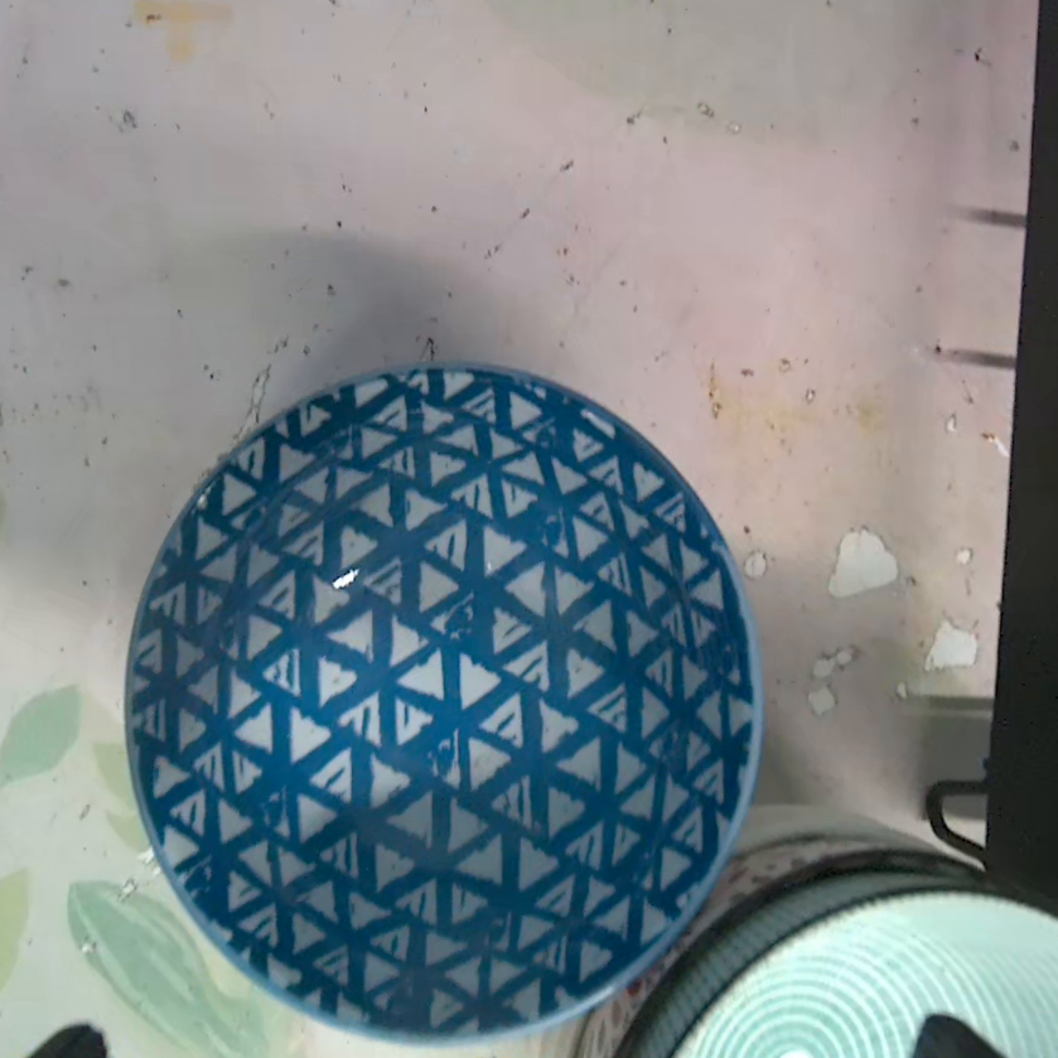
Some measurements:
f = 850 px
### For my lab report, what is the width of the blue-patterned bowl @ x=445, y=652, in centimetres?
About 11.6 centimetres.

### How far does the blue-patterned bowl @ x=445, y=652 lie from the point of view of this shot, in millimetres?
I'd estimate 204 millimetres.

